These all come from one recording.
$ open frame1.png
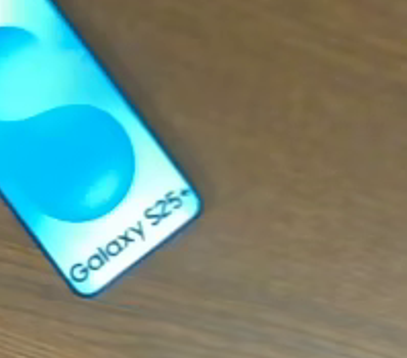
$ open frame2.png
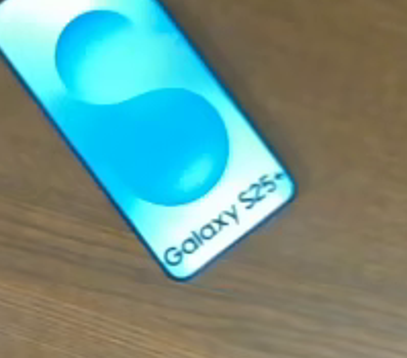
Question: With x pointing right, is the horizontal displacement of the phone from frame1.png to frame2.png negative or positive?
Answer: positive

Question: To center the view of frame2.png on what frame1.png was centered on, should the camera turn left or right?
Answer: right

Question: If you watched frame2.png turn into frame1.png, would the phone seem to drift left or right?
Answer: left

